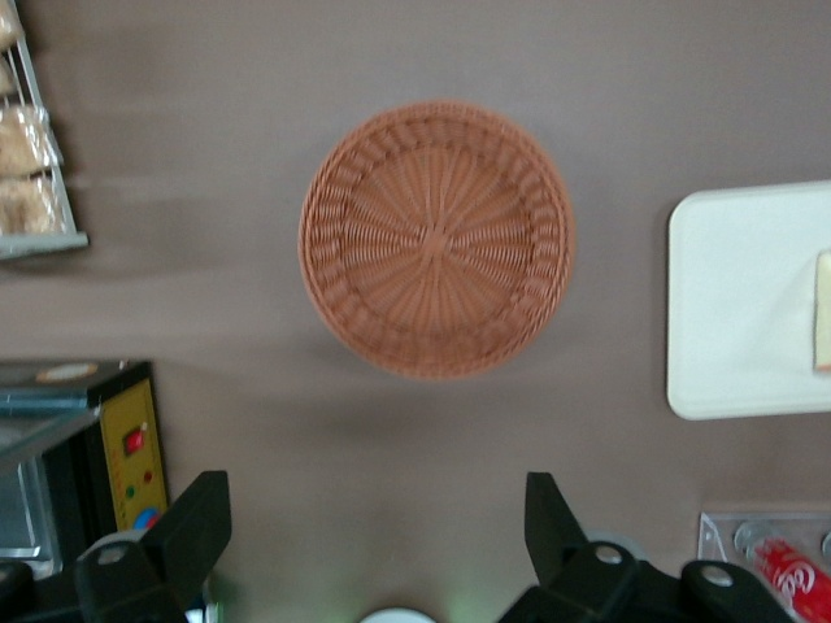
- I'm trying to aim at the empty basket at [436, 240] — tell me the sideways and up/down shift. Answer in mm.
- Slide 35 mm right and 71 mm up.
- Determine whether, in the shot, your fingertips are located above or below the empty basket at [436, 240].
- In the shot, the fingertips are below the empty basket at [436, 240].
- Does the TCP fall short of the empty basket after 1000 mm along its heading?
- no
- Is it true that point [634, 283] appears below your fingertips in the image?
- No.
